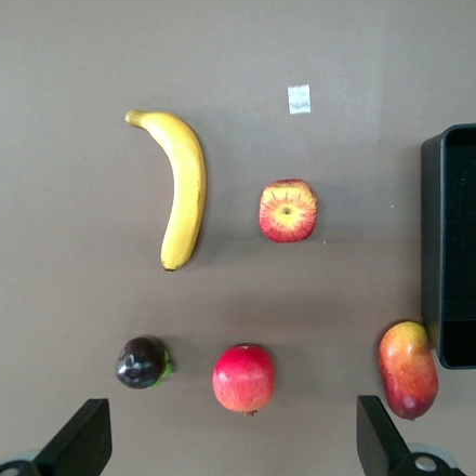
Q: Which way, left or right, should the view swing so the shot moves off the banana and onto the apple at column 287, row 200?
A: right
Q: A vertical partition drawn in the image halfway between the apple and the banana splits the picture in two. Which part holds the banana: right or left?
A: left
